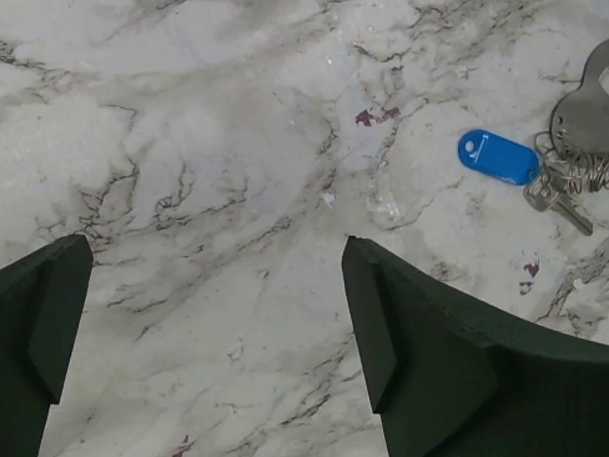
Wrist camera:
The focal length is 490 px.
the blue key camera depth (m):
0.269
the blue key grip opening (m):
0.023
